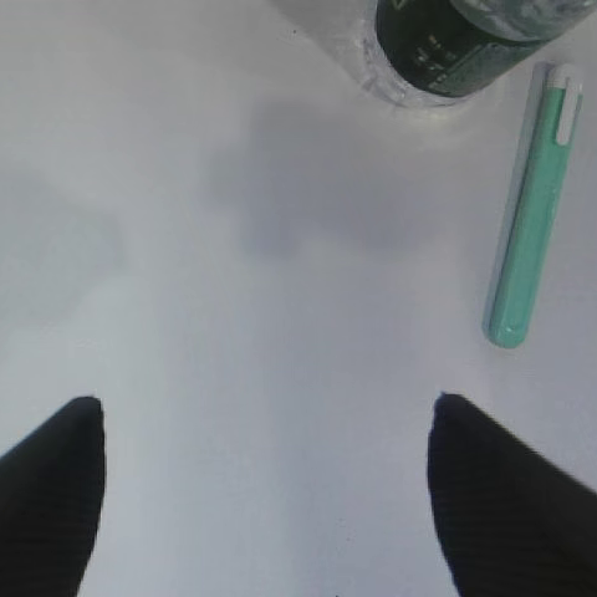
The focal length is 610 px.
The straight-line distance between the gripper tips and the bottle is 15.6 cm.
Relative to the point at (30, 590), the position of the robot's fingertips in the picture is higher.
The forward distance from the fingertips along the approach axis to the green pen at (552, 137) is 17.5 cm.
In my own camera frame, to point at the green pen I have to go up.
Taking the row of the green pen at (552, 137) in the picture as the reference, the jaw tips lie below it.
